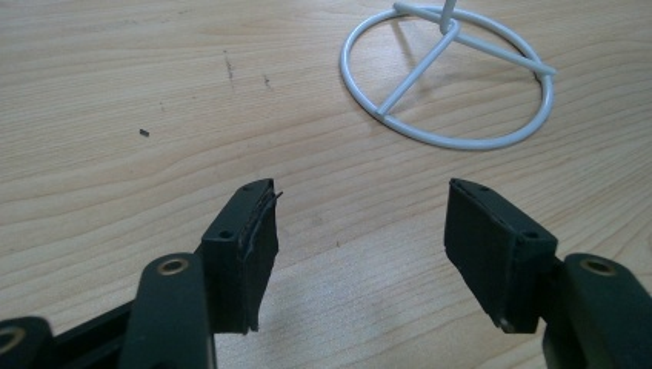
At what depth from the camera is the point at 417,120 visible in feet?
0.644

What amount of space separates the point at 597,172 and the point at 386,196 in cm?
11.9

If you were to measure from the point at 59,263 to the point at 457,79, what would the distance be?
0.783 feet

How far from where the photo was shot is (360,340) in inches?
5.19

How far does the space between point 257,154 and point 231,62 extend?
0.261 feet

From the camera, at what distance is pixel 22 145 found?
177mm

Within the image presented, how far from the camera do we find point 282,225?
6.21 inches

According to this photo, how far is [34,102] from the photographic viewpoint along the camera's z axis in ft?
0.635

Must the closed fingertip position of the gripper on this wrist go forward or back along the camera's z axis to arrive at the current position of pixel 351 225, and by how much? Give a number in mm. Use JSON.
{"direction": "forward", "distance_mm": 47}

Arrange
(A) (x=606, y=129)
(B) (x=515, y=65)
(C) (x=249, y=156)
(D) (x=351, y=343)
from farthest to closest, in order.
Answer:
(B) (x=515, y=65), (A) (x=606, y=129), (C) (x=249, y=156), (D) (x=351, y=343)

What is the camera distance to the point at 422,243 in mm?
155

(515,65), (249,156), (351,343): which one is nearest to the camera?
(351,343)

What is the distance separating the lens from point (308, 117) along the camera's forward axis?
0.638 ft

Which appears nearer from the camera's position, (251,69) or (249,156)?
(249,156)

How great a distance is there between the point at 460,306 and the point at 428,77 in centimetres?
14.4

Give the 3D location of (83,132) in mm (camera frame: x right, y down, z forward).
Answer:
(-134, -29, 183)

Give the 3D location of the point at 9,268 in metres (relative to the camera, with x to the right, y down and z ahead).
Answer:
(-0.136, 0.036, 0.142)

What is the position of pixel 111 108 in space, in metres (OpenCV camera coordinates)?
(-0.125, -0.045, 0.193)

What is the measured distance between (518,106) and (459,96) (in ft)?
0.122

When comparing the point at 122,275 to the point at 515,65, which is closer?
the point at 122,275

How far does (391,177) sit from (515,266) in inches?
4.16

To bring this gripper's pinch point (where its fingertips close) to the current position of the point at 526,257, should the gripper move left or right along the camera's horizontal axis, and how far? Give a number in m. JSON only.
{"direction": "right", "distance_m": 0.033}

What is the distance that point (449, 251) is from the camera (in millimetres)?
102

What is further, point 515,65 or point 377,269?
point 515,65

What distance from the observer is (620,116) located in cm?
20.5

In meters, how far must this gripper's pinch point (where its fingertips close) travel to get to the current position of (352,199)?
0.055

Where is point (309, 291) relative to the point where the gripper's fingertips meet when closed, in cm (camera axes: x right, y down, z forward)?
(-1.7, 4.3, 3.0)
